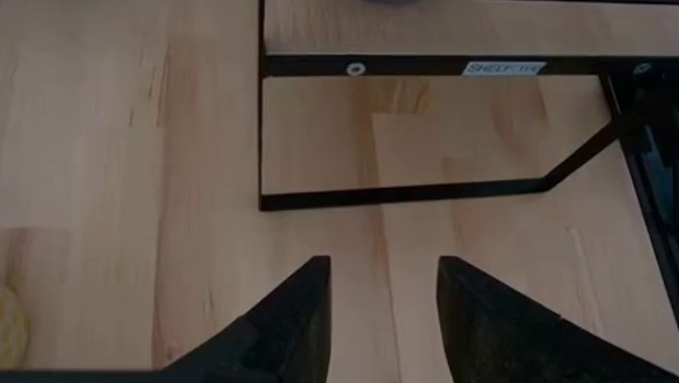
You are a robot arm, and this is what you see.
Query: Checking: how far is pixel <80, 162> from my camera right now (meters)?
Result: 0.302m
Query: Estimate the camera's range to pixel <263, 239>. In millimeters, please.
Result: 303mm
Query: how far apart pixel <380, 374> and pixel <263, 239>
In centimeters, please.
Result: 10.6cm
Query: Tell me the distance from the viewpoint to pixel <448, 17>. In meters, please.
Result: 0.193m
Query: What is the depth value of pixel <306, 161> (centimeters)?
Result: 32.8cm
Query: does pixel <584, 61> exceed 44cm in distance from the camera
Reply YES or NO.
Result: NO
